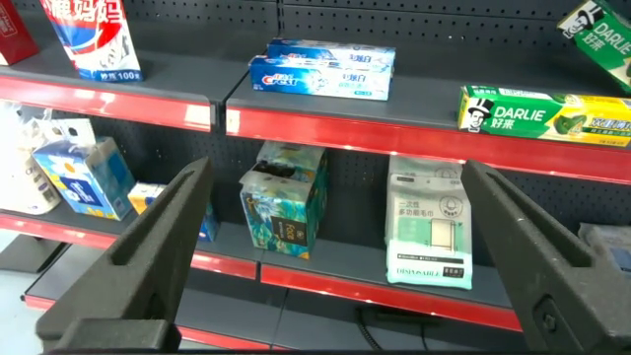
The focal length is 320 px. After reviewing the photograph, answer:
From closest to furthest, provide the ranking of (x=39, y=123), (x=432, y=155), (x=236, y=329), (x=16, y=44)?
(x=432, y=155) < (x=16, y=44) < (x=39, y=123) < (x=236, y=329)

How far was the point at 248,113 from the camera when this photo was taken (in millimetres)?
440

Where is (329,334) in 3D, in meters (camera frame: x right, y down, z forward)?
(0.039, 0.438, 0.938)

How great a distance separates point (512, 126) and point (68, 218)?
0.943 meters

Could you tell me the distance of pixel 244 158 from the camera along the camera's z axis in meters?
0.860

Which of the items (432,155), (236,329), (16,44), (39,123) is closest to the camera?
(432,155)

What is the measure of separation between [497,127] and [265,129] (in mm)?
295

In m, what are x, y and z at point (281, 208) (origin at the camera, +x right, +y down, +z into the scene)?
(-0.066, 0.047, 0.615)

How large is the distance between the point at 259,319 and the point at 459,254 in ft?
1.987

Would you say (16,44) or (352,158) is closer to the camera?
(16,44)

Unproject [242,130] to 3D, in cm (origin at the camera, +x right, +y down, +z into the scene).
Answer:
(-10.3, -7.3, 44.8)

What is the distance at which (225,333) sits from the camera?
93.7 cm

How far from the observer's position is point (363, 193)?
34.37 inches

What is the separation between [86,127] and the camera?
2.247ft

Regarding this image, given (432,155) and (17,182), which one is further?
(17,182)

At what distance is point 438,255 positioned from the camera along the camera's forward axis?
677mm

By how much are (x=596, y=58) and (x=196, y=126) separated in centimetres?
56.5

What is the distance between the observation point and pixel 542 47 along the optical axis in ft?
1.909

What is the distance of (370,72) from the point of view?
17.12 inches

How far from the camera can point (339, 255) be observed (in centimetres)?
73.0

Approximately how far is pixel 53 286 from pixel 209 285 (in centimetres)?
51.5

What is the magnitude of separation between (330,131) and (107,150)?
21.81 inches

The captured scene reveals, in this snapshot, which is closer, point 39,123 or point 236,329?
point 39,123
